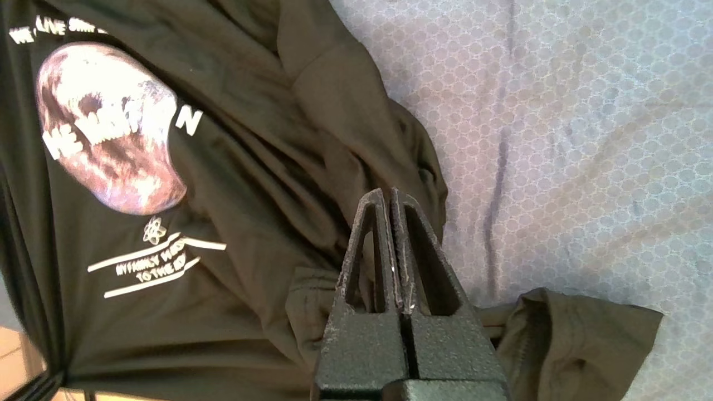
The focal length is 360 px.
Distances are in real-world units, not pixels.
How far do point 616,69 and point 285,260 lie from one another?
0.21 meters

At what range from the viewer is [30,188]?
263 millimetres

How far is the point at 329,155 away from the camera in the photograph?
0.19m

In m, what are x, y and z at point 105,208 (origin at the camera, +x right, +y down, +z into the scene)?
(-0.187, 0.006, 0.262)

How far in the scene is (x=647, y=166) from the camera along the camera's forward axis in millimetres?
194

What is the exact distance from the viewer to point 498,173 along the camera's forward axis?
8.47 inches

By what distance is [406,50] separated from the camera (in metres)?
0.22

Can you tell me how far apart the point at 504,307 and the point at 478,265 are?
0.098 ft

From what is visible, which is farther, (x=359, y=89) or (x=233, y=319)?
(x=233, y=319)

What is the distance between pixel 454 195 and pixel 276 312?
13.1cm

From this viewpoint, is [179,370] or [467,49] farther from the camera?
[179,370]

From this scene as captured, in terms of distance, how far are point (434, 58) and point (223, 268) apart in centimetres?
18.6

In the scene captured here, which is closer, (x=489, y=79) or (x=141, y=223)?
(x=489, y=79)

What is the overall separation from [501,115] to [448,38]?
0.181 ft

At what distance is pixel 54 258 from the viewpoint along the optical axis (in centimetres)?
26.7

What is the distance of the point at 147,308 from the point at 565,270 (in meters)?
0.28

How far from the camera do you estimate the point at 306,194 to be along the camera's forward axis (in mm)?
214

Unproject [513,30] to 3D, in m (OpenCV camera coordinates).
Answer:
(0.087, -0.096, 0.200)

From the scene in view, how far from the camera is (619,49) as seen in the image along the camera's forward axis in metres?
0.19

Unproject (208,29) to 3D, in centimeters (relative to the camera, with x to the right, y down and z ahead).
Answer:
(-9.5, -10.8, 22.4)

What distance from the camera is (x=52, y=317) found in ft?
0.88
